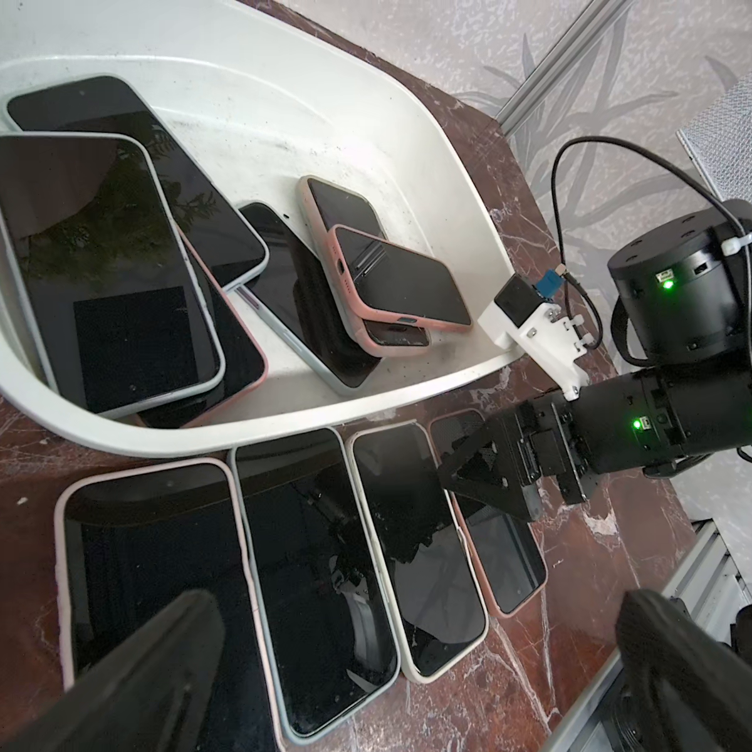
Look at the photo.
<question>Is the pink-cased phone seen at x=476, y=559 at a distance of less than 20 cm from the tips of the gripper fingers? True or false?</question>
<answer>False</answer>
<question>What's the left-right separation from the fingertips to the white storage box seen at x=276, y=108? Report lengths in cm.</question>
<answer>The left/right displacement of the white storage box seen at x=276, y=108 relative to the tool tip is 11.9 cm to the left.</answer>
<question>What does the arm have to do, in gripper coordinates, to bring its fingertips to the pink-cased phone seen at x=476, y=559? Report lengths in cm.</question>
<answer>Using the gripper's own axes, the move from the fingertips to the pink-cased phone seen at x=476, y=559 is 4.5 cm to the right, 17.3 cm down and 16.3 cm forward.</answer>
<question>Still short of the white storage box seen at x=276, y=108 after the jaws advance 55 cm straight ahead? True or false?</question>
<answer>False</answer>
